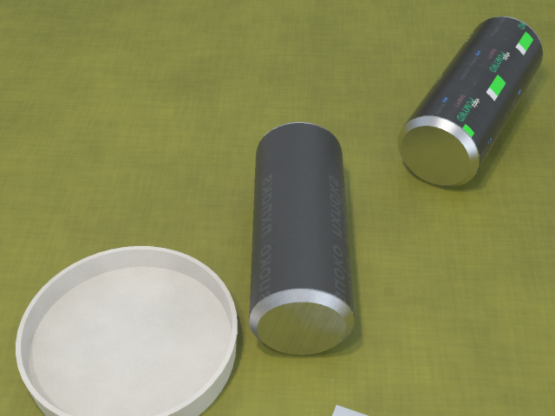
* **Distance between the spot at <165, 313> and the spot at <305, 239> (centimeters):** 9.0
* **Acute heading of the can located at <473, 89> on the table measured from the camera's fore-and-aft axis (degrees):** 31
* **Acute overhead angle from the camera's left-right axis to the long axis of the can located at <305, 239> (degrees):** 90
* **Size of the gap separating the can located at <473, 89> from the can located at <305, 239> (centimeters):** 3.9
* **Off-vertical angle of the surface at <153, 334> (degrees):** 90
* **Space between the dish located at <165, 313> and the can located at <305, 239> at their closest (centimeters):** 0.7
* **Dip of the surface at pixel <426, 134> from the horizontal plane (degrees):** 90
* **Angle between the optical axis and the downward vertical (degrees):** 44
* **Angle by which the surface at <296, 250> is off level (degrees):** 6
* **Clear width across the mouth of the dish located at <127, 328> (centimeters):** 10.8
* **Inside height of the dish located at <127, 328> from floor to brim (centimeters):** 1.4
